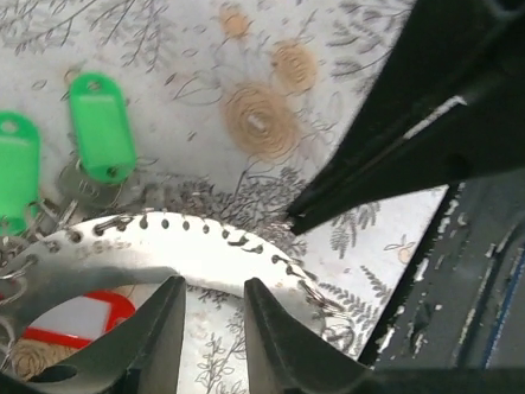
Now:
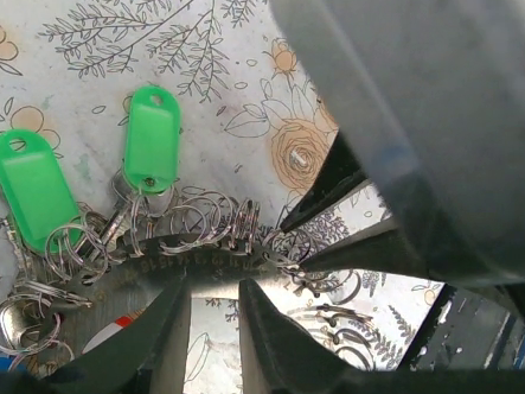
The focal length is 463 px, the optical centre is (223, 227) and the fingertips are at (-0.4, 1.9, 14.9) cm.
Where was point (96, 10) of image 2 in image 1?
out of view
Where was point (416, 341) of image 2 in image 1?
[393, 301]
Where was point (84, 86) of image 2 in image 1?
[22, 62]
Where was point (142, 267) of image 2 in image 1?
[97, 248]
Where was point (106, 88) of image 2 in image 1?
[45, 63]
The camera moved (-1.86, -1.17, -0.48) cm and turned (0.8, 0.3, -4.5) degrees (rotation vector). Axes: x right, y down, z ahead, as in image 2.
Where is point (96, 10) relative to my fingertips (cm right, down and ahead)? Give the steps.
In image 1: out of view, so can't triangulate
Depth by eye ≈ 19.6 cm
Right of the camera = (x − centre x) × depth / focal length = (96 − 223) × 19.6 / 463 = -5.4 cm
Down from the camera = (y − centre y) × depth / focal length = (10 − 227) × 19.6 / 463 = -9.2 cm
From the fingertips = (right, down, depth) − fingertips = (-5.4, -9.2, 19.6) − (-0.4, 1.9, 14.9) = (-5.0, -11.1, 4.7) cm
Between the fingers? no
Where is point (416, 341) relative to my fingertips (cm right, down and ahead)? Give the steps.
In image 1: (393, 301)
Lens distortion: small
Without the rotation = (393, 301) rotated by (-0.8, -0.3, 4.5) degrees = (384, 321)
Disparity in x = 384 − 416 = -32 px
Pixels from centre = 384 − 223 = 161 px
Depth = (focal length × move right − pixels from centre × move ahead) / disparity = (463 × (-1.86) − 161 × (-0.48)) / (-32) = (-861.18 − (-77.28)) / (-32) = -783.9 / (-32) = 24.5 cm
Right of the camera = (x − centre x) × depth / focal length = (416 − 223) × 24.5 / 463 = 10.2 cm
Down from the camera = (y − centre y) × depth / focal length = (341 − 227) × 24.5 / 463 = 6.0 cm
From the fingertips = (right, down, depth) − fingertips = (10.2, 6.0, 24.5) − (-0.4, 1.9, 14.9) = (10.6, 4.1, 9.6) cm
Between the fingers? no
